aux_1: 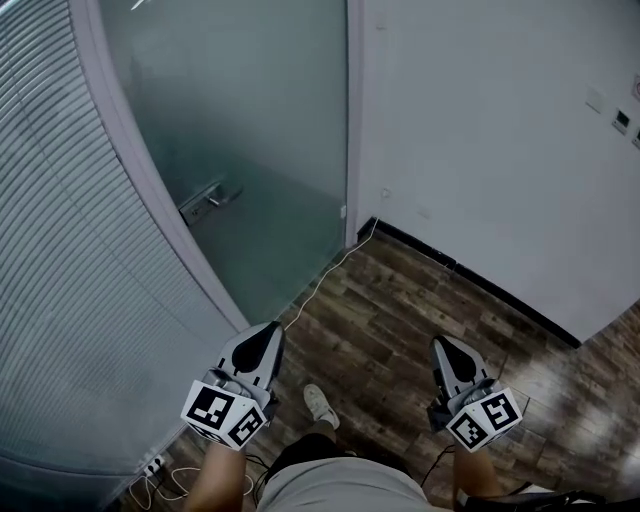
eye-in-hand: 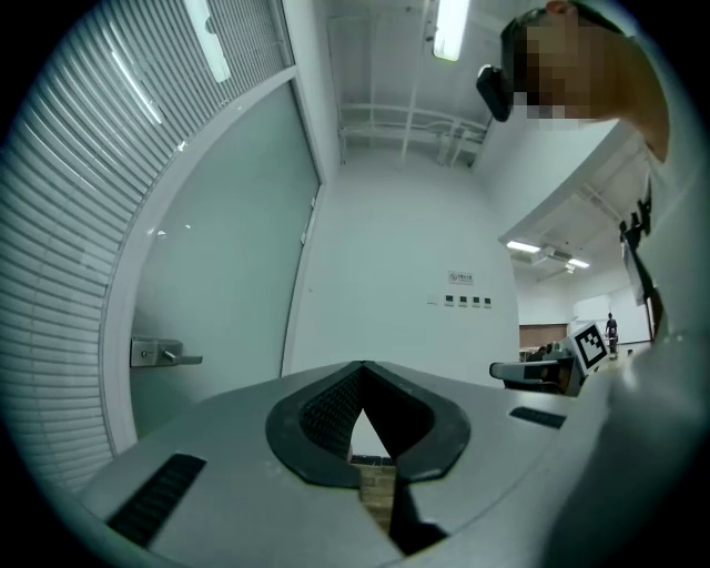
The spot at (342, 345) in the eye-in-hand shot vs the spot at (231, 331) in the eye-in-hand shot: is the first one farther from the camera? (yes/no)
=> Yes.
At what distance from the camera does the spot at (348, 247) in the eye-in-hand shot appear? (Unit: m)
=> 1.42 m.
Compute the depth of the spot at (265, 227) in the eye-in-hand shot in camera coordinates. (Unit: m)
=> 0.72 m.
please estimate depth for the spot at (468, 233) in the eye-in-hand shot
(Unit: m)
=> 1.44 m.
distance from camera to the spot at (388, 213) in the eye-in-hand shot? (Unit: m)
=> 1.52 m.
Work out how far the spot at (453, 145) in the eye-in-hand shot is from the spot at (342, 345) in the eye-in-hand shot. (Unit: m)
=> 2.53 m.
